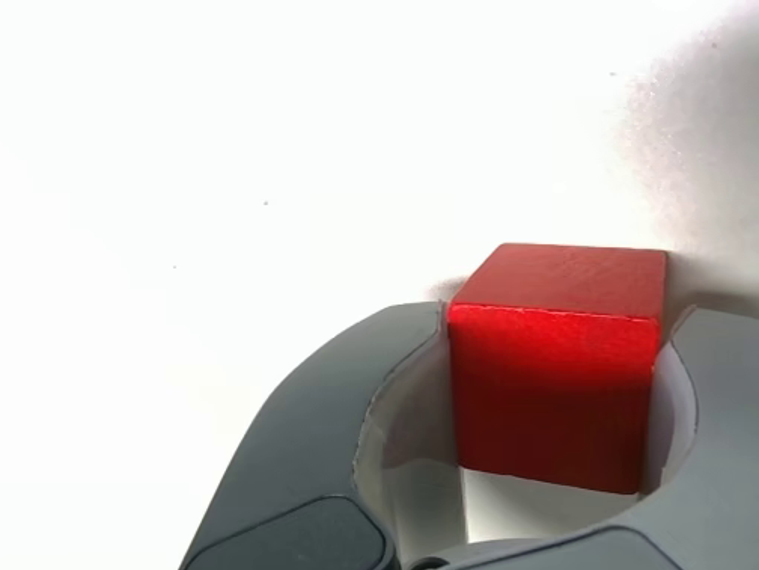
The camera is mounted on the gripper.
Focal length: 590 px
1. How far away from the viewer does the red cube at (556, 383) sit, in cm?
11.1 cm
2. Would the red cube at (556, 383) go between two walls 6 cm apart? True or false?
true
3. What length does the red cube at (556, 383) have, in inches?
2.1 in
